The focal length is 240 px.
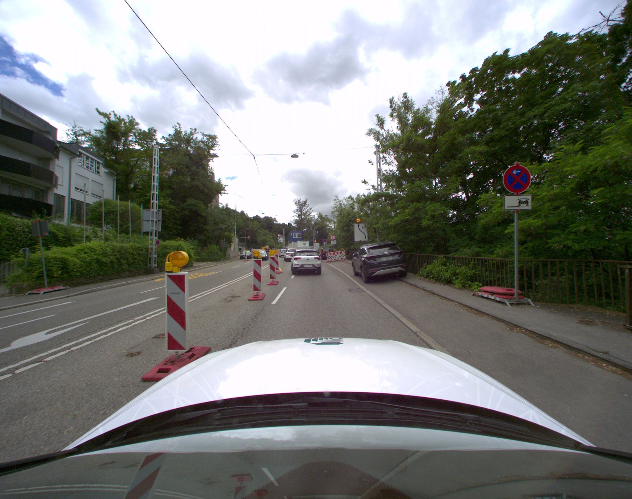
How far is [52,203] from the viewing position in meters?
22.3

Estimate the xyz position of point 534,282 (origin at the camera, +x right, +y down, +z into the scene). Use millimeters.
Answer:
(7163, 1125, 7926)

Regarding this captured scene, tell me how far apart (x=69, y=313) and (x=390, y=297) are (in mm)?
8746

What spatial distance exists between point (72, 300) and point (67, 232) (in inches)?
454

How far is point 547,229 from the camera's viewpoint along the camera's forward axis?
20.2 ft

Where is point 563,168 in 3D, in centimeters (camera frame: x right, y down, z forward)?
(582, -188, 566)

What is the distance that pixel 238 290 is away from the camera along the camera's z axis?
29.7ft

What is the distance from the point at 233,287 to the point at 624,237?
10937 mm

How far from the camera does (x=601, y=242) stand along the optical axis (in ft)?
16.3

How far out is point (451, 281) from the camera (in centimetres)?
784

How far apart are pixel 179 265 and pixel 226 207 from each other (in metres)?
18.4

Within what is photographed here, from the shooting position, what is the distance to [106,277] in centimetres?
1315

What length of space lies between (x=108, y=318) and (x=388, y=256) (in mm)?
8866

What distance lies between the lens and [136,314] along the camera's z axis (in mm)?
5893

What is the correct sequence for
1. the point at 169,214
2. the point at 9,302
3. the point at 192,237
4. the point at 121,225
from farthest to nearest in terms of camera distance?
1. the point at 192,237
2. the point at 169,214
3. the point at 121,225
4. the point at 9,302

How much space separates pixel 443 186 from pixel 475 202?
11.6 feet

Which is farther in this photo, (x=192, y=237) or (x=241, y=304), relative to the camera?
(x=192, y=237)

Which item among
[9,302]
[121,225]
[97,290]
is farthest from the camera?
[121,225]

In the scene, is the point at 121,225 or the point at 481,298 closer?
the point at 481,298

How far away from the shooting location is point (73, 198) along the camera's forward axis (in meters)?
24.7

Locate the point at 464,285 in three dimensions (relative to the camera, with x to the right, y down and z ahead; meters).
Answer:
(4.37, 1.12, 7.16)

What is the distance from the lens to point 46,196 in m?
21.9

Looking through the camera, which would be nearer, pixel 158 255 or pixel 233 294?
pixel 233 294
